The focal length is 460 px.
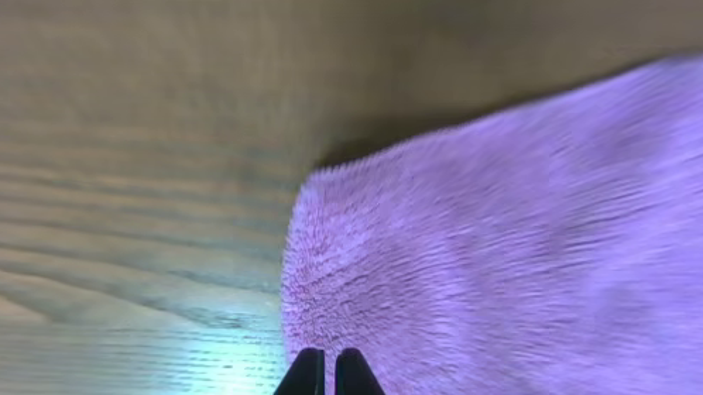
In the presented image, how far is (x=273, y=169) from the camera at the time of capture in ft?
0.687

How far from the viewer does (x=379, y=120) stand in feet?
0.688

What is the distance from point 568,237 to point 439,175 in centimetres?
6.5

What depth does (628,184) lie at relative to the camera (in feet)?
0.697

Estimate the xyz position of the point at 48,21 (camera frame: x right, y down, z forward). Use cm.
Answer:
(-14.1, -8.2, 20.5)

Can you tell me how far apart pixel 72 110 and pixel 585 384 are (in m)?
0.267

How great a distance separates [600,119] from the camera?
20.9 centimetres

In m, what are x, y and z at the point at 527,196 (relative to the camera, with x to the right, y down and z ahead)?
(0.077, 0.000, 0.207)

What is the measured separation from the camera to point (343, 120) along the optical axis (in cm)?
21.0

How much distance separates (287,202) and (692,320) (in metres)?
0.193

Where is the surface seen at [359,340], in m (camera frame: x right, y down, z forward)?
(0.003, 0.065, 0.205)

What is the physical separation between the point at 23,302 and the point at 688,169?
1.030ft

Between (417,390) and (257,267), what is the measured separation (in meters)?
0.091

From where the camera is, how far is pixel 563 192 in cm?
21.1

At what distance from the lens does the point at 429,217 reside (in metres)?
0.204

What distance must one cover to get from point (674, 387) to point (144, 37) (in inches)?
11.48

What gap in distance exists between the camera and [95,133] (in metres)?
0.207

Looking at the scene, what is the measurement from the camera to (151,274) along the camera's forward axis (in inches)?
8.22
